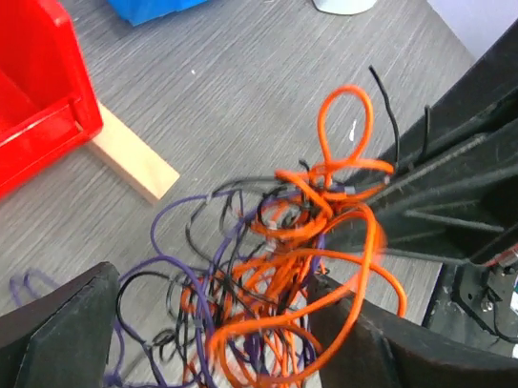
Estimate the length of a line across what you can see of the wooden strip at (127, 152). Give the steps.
True span ~ 2.7 cm
Endpoints: (113, 169), (140, 138)
Apparent span = sqrt((140 - 113)**2 + (169 - 138)**2) = 41 px
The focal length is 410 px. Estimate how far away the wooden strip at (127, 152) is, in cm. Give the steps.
Depth = focal length * true span / apparent span = 410 * 2.7 / 41 = 27.0 cm
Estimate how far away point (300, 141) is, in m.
0.36
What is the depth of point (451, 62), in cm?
51.5
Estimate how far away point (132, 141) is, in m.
0.27
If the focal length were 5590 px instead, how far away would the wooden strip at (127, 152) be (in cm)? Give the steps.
Depth = focal length * true span / apparent span = 5590 * 2.7 / 41 = 368.1 cm
